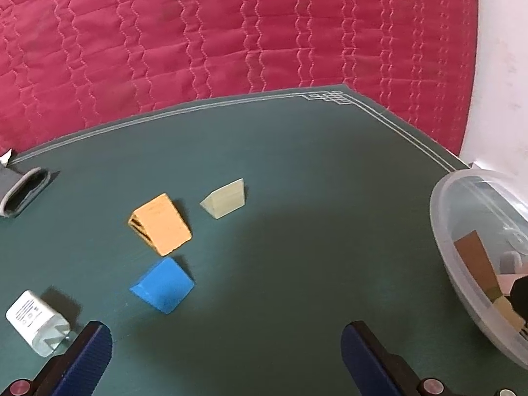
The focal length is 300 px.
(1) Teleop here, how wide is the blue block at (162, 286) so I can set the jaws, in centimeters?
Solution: Approximately 3.3 centimeters.
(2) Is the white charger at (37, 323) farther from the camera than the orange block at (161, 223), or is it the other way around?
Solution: Probably the orange block.
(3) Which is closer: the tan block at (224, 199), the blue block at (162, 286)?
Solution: Looks like the blue block.
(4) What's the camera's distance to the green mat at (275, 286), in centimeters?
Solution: I'd estimate 19.5 centimeters.
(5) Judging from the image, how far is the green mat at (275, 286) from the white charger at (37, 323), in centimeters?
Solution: About 15.9 centimeters, straight-line.
